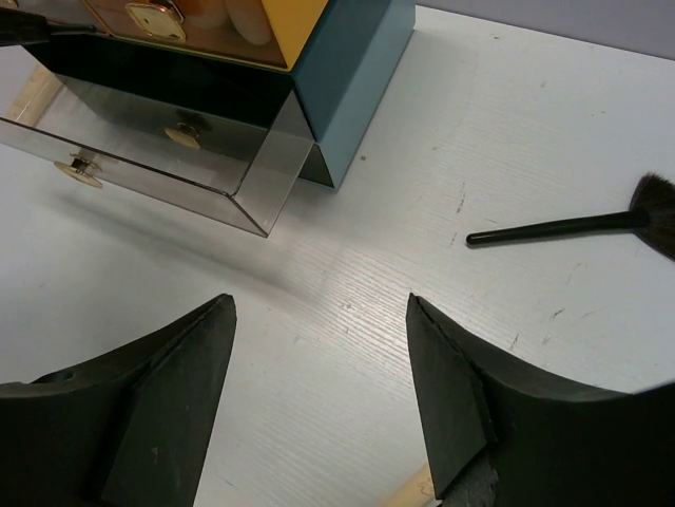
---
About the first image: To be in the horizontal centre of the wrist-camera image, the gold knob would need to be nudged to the right.
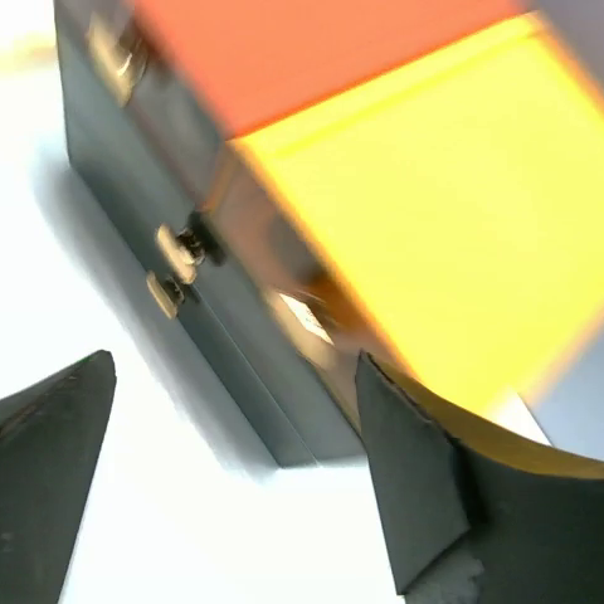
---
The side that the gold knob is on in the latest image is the left.
